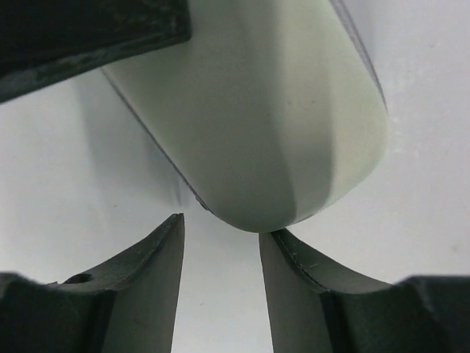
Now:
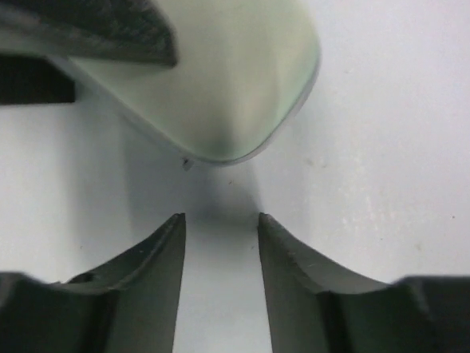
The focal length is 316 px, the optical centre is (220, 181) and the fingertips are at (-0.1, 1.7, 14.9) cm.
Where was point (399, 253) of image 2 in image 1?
[432, 254]
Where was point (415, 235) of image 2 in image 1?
[454, 239]
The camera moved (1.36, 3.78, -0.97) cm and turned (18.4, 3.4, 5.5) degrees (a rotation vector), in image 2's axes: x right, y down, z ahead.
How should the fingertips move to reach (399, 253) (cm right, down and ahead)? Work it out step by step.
In image 1: (432, 254)
Lens distortion: small
With the camera's turn undone = (432, 254) rotated by (-18.4, -3.4, -5.5) degrees = (441, 345)
Disparity in y = 345 - 253 = 92 px
Pixels from centre = 345 - 181 = 164 px
Depth = (focal length * move down - pixels from centre * move ahead) / disparity = (316 * 3.78 - 164 * (-0.97)) / 92 = (1194.48 - (-159.08)) / 92 = 1353.56 / 92 = 14.7 cm
Right of the camera ≈ 8.5 cm
Down from the camera ≈ 3.4 cm
Offset = (right, down, depth) - fingertips = (8.5, 3.4, 14.7) - (-0.1, 1.7, 14.9) = (8.6, 1.7, -0.2) cm
Between the fingers? no
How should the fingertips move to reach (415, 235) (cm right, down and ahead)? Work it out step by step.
In image 1: (454, 239)
Lens distortion: small
With the camera's turn undone = (454, 239) rotated by (-18.4, -3.4, -5.5) degrees = (458, 324)
Disparity in y = 324 - 235 = 89 px
Pixels from centre = 324 - 181 = 143 px
Depth = (focal length * move down - pixels from centre * move ahead) / disparity = (316 * 3.78 - 143 * (-0.97)) / 89 = (1194.48 - (-138.71)) / 89 = 1333.19 / 89 = 15.0 cm
Right of the camera = (x - centre x) * depth / focal length = (415 - 220) * 15.0 / 316 = 9.3 cm
Down from the camera = (y - centre y) * depth / focal length = (235 - 181) * 15.0 / 316 = 2.6 cm
Offset = (right, down, depth) - fingertips = (9.3, 2.6, 15.0) - (-0.1, 1.7, 14.9) = (9.4, 0.9, 0.1) cm
Between the fingers? no
